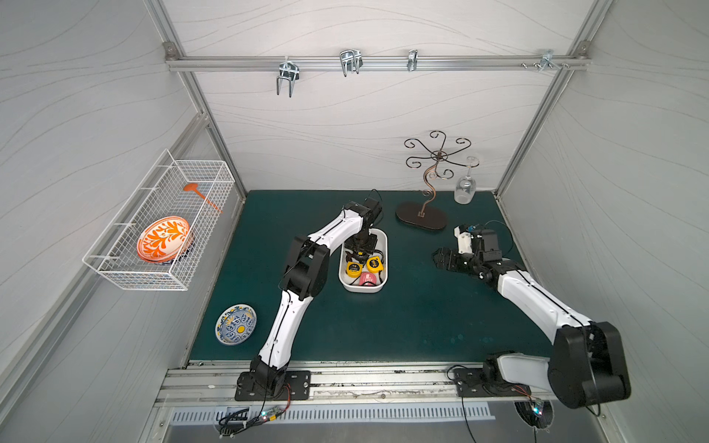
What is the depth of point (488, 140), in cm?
107.7
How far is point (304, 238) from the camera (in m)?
0.625
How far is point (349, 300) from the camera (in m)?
0.922
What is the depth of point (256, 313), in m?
0.823
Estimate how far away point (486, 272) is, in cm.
63.8
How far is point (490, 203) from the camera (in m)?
1.221
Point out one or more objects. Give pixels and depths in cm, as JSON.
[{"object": "copper scroll glass stand", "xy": [411, 213], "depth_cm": 113.6}, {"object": "right base cable", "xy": [450, 367], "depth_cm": 76.3}, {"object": "aluminium base rail", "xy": [474, 378], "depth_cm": 76.3}]
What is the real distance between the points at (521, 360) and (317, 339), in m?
0.548
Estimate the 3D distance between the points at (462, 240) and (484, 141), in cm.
50.8
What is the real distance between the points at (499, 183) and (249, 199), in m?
1.139
